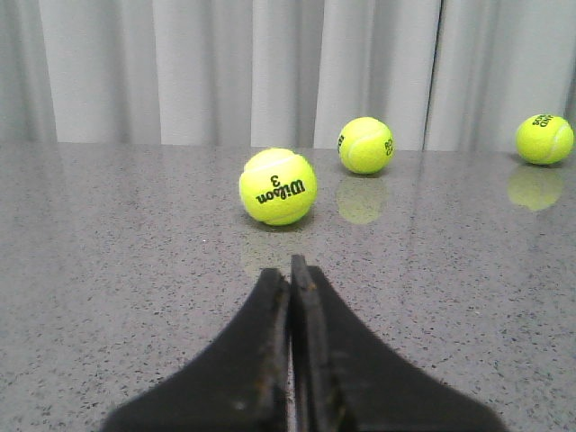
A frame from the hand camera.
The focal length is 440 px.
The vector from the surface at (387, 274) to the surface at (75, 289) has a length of 22 cm.
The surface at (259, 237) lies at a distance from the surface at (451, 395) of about 32 cm.
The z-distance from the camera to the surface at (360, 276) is 31 cm.
